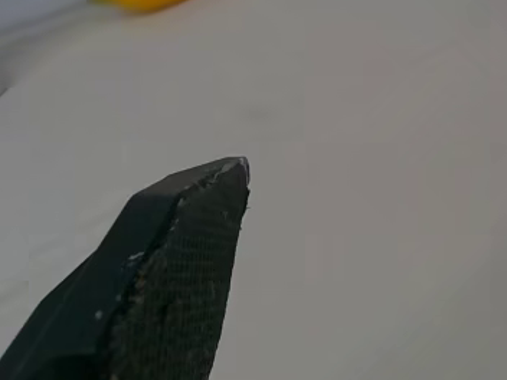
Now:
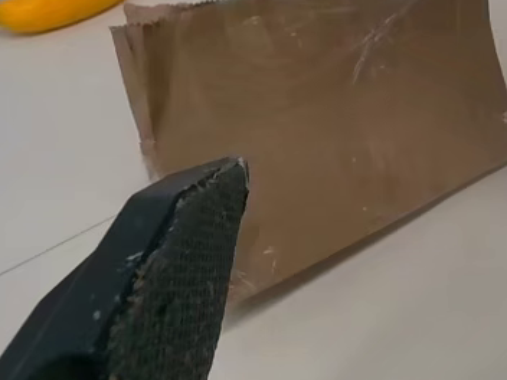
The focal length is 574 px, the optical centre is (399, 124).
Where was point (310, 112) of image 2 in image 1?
moved
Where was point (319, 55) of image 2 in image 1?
moved
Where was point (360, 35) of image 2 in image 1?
moved
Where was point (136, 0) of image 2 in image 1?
out of view
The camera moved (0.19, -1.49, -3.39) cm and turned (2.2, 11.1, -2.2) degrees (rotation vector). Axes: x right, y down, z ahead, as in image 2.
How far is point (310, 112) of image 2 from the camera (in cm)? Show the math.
In image 1: it moved, so can't triangulate
Depth by eye ≈ 27.4 cm
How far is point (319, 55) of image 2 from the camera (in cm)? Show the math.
In image 1: it moved, so can't triangulate
Depth by eye ≈ 27.1 cm
